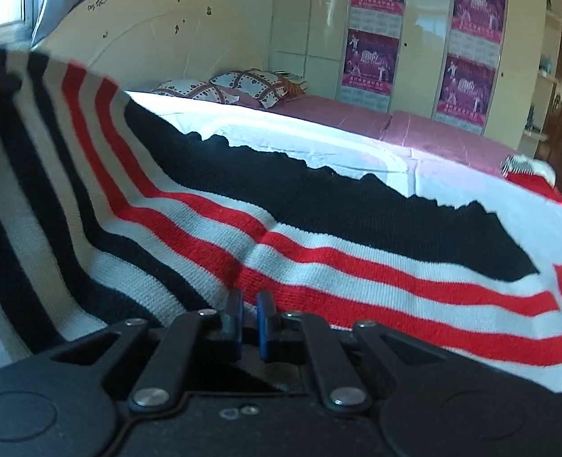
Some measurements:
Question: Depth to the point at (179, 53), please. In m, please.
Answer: around 1.489 metres

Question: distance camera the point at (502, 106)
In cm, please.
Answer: around 205.4 centimetres

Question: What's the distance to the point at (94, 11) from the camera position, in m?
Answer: around 0.938 metres

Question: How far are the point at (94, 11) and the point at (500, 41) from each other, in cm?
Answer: around 254.8 centimetres

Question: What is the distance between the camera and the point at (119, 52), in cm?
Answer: around 114.3 centimetres

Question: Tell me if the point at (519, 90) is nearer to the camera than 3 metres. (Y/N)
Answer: Y

